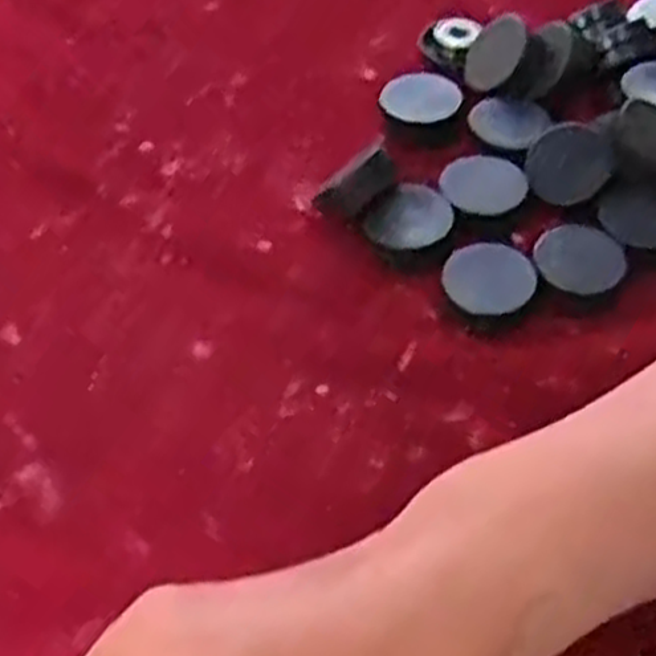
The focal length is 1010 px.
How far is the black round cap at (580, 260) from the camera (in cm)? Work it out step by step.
Edges: (532, 259), (627, 259)
True size ≈ 3.4 cm
Size in the image = 627 − 532 = 95 px
Depth = focal length × true size ÷ size in the image = 1010 × 3.4 ÷ 95 = 36.1 cm
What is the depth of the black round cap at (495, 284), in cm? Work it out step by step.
Edges: (440, 279), (538, 280)
True size ≈ 3.4 cm
Size in the image = √((538 − 440)² + (280 − 279)²) = 98 px
Depth = focal length × true size ÷ size in the image = 1010 × 3.4 ÷ 98 = 35.0 cm
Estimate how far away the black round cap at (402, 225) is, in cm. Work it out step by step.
Edges: (378, 251), (440, 193)
True size ≈ 3.1 cm
Size in the image = √((440 − 378)² + (251 − 193)²) = 85 px
Depth = focal length × true size ÷ size in the image = 1010 × 3.1 ÷ 85 = 36.8 cm
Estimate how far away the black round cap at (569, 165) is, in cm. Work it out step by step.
Edges: (523, 165), (616, 165)
True size ≈ 3.5 cm
Size in the image = 616 − 523 = 93 px
Depth = focal length × true size ÷ size in the image = 1010 × 3.5 ÷ 93 = 38.0 cm
